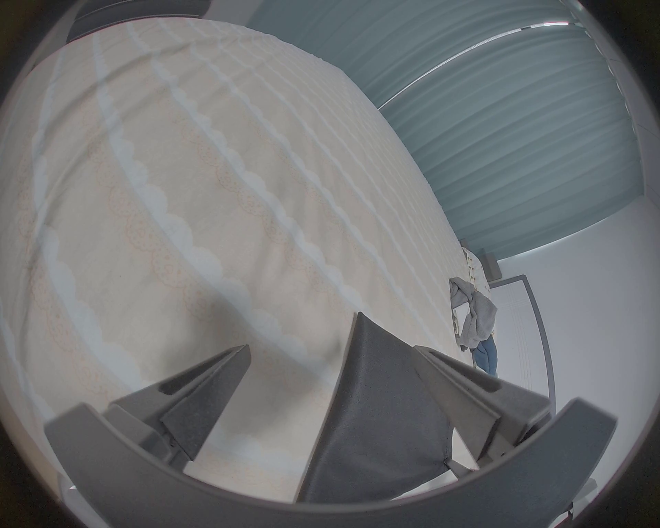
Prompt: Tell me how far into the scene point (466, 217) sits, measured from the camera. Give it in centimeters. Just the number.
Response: 125.2

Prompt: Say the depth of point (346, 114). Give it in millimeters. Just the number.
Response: 366

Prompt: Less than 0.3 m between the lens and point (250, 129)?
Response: Yes.

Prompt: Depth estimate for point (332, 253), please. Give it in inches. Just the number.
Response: 7.0

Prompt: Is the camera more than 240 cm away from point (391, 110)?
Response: No.

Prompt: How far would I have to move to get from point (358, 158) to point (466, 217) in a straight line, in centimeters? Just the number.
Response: 148.1

